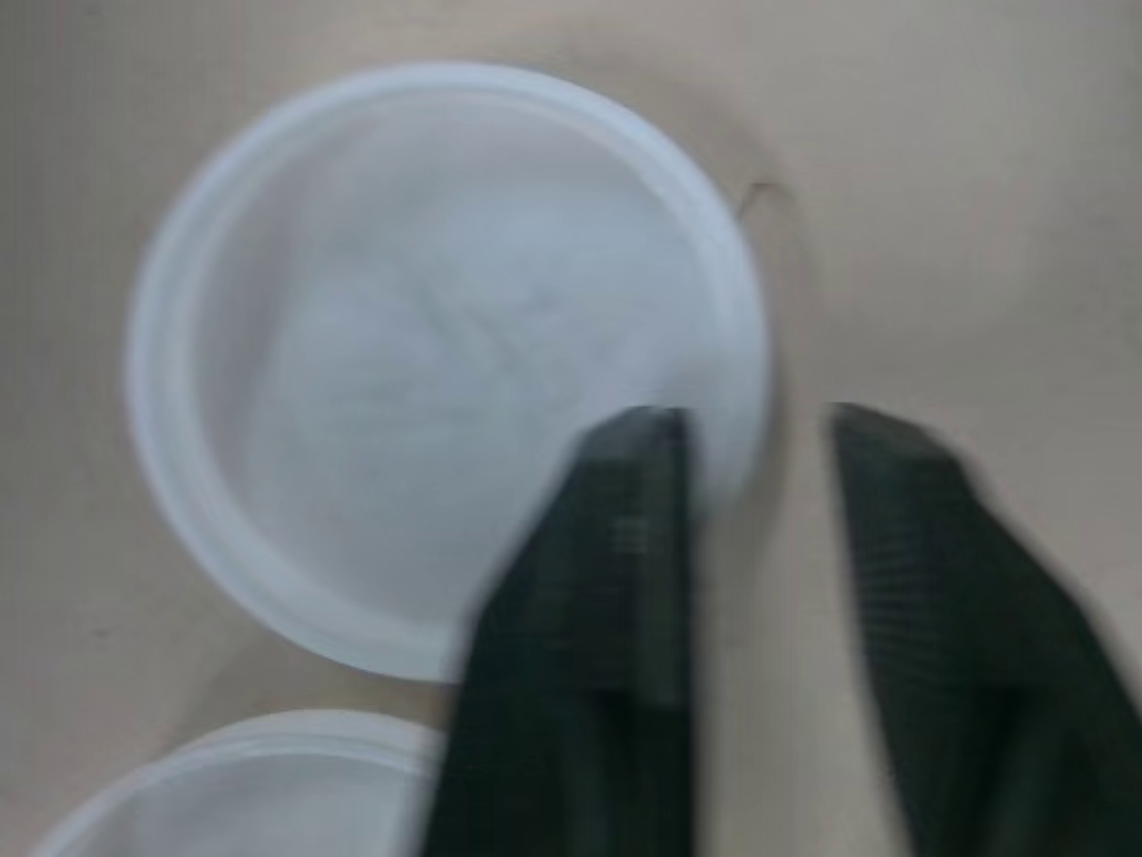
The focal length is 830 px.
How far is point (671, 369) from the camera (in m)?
0.099
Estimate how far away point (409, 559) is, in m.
0.099
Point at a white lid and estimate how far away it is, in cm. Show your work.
Location: (443, 266)
Edge pixels: (164, 515), (709, 182)
Span in the image = √((709 - 164)² + (515 - 182)²) = 639 px
Actual span ≈ 7.5 cm
Distance = focal length · actual span / span in the image = 830 · 7.5 / 639 = 9.7 cm
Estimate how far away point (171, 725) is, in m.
0.098
